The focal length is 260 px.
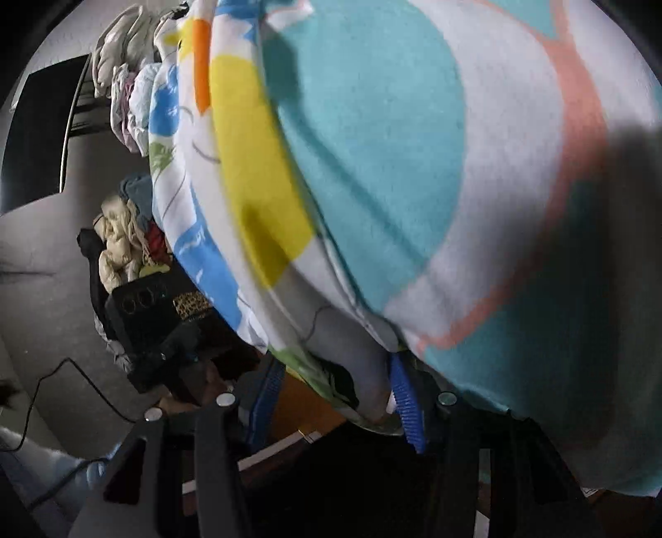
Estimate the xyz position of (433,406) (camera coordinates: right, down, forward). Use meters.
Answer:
(0.033, 0.042, 0.075)

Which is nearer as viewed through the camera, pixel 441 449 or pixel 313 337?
pixel 441 449

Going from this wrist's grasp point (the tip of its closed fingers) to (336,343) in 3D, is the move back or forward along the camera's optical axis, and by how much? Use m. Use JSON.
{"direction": "back", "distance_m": 0.034}

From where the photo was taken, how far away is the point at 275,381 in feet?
0.315

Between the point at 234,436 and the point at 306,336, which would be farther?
the point at 306,336

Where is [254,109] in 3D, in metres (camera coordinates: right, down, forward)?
(-0.026, -0.055, 0.062)

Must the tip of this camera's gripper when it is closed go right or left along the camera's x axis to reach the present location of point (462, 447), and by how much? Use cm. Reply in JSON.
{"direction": "right", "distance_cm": 3.6}

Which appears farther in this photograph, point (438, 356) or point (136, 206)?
point (136, 206)

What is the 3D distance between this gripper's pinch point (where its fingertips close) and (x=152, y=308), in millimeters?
239

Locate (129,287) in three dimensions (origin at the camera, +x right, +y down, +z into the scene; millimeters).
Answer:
(-229, 3, 211)

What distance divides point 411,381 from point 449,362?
0.019 m

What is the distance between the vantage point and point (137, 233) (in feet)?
3.407

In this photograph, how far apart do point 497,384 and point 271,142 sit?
10.3 centimetres

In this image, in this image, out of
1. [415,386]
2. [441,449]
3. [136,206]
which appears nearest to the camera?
[441,449]

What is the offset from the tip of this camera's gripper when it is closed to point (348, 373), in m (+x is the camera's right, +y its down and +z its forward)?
(0.004, 0.001, -0.028)

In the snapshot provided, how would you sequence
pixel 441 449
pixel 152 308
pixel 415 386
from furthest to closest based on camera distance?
pixel 152 308 → pixel 415 386 → pixel 441 449

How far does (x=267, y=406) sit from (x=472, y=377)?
73 mm

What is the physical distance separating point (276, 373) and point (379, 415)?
5.9cm

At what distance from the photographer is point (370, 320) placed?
0.283ft

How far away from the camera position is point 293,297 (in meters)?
0.086

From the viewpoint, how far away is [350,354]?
3.87 inches

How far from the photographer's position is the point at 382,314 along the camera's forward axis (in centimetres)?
8.4

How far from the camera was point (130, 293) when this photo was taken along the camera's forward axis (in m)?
0.209

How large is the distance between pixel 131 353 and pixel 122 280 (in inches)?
53.99

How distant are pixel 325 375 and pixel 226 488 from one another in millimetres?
63

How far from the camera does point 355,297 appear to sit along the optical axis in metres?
0.082

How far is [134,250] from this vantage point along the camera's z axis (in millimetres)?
1095
